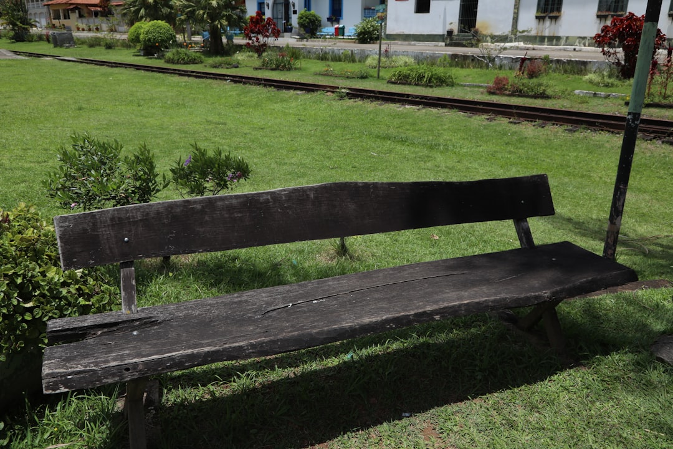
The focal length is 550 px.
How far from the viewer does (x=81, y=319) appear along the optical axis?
7.29ft

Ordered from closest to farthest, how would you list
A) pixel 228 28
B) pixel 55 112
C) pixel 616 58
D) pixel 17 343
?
1. pixel 17 343
2. pixel 55 112
3. pixel 616 58
4. pixel 228 28

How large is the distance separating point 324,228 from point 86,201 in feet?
6.08

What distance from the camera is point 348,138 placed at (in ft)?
31.2

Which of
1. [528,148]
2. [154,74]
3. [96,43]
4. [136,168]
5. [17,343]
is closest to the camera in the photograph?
[17,343]

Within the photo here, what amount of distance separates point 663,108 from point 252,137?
8.02 m

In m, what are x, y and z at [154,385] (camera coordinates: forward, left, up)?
(2.69, 0.89, -0.78)

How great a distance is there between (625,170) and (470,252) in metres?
1.46

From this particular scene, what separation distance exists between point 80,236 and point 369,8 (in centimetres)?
3785

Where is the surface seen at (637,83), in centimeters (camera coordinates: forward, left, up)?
(338, -184, 86)

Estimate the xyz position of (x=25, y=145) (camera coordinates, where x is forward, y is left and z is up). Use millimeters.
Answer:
(8102, 4546, 1154)

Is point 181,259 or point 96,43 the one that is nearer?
point 181,259

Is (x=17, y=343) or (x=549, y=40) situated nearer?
(x=17, y=343)

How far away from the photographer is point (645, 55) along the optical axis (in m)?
3.29

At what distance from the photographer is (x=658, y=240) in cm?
543

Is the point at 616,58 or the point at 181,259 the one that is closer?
the point at 181,259

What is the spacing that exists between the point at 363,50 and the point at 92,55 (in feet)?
40.4

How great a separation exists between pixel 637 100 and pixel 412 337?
6.55 ft

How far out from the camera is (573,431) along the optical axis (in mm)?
2441

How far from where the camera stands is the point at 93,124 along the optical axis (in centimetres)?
993

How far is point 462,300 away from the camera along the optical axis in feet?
8.32

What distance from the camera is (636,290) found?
3789 millimetres

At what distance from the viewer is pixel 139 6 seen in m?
29.5
